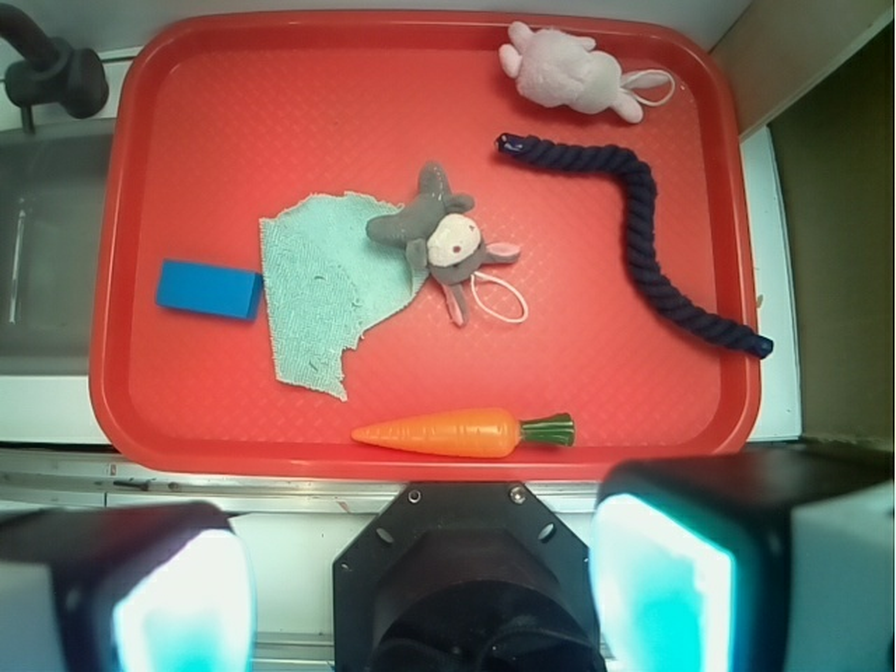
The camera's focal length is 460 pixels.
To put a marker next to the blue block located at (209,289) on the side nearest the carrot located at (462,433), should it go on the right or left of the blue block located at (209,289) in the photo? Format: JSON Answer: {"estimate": "right"}
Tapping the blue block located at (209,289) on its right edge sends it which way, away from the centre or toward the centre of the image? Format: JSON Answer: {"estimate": "away from the centre"}
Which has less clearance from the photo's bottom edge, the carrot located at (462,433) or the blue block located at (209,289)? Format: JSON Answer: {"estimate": "the carrot"}
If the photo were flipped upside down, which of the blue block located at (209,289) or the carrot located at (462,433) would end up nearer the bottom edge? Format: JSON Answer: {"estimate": "the blue block"}
